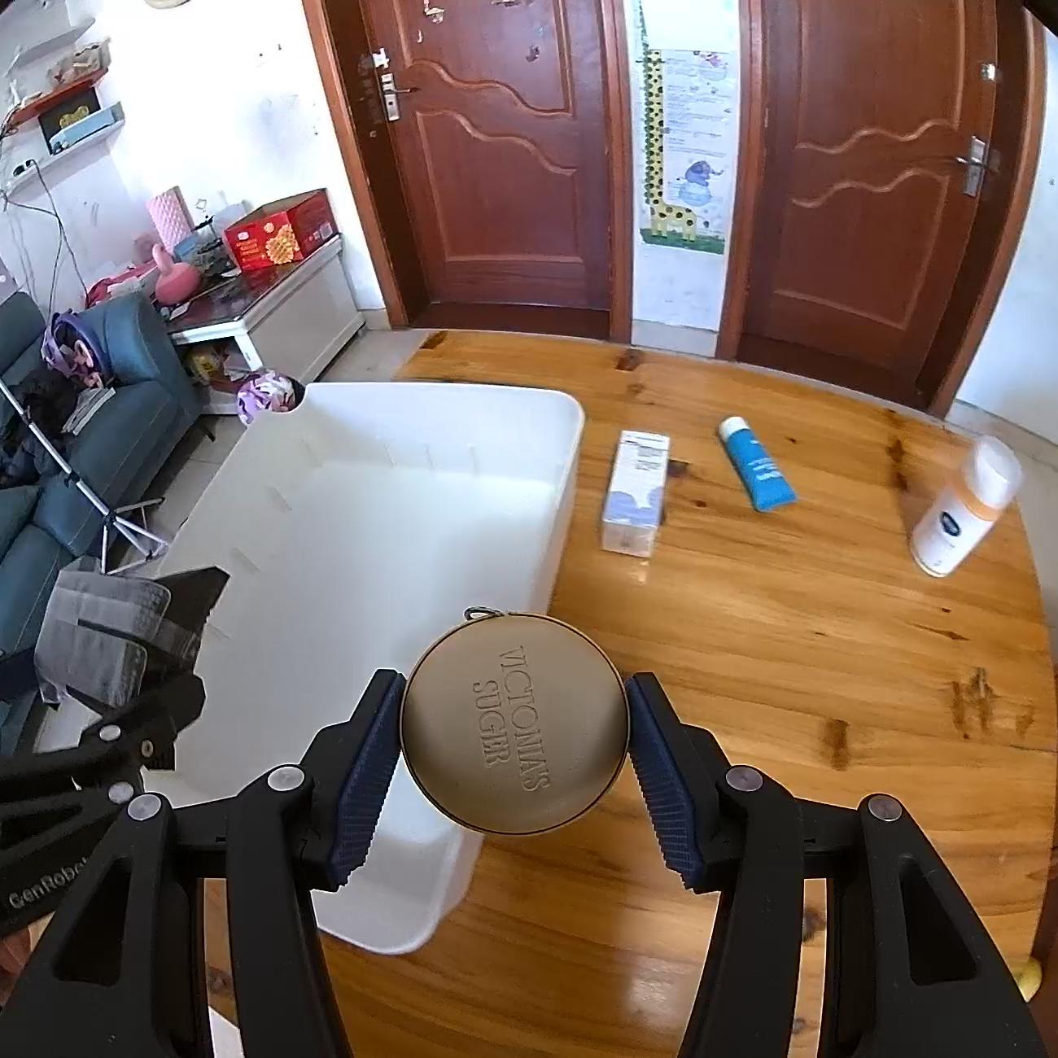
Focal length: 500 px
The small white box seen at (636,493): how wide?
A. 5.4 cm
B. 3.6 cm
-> B
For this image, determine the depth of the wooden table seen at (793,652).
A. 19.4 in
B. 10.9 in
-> B
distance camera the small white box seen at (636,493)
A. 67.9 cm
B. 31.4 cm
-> B
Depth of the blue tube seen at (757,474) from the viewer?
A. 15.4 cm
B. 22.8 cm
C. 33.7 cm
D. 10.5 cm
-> C
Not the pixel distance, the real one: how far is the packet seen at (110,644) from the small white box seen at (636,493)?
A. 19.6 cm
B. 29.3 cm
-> B
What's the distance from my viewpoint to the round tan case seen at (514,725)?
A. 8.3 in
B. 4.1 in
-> B
